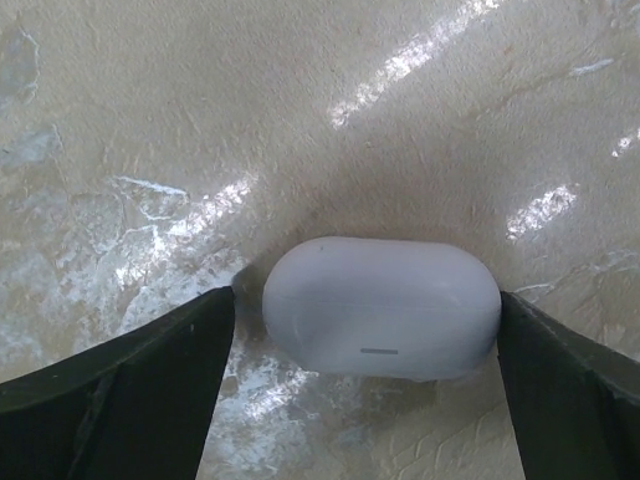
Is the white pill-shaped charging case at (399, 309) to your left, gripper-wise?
nope
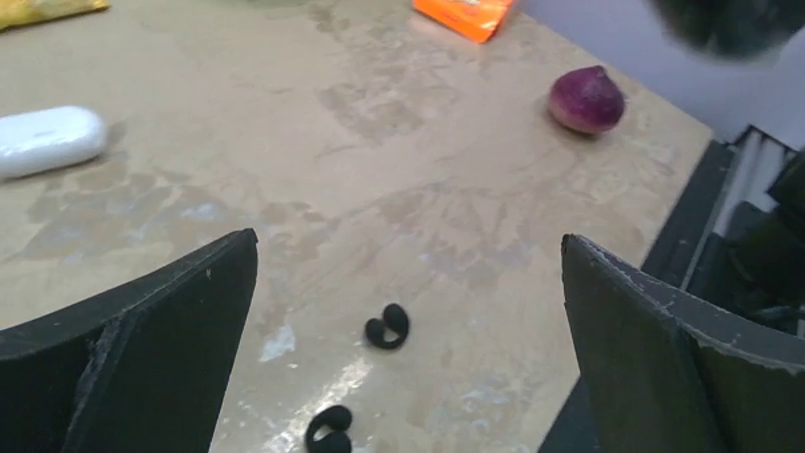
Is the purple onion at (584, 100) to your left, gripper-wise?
nope
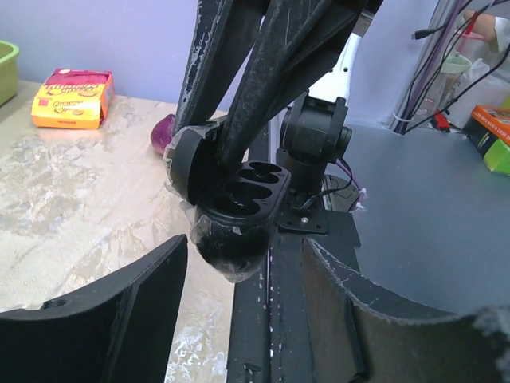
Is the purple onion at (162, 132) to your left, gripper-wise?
yep
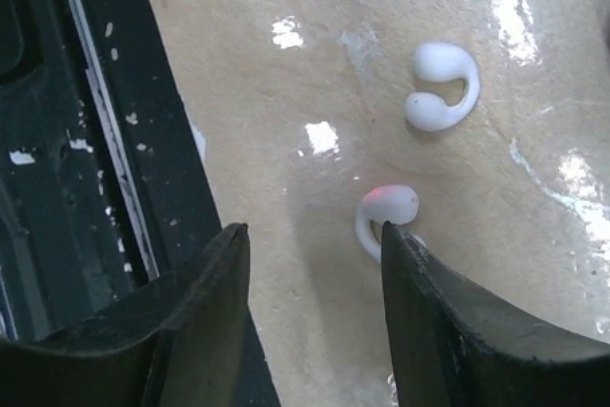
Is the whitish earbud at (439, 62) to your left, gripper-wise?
nope
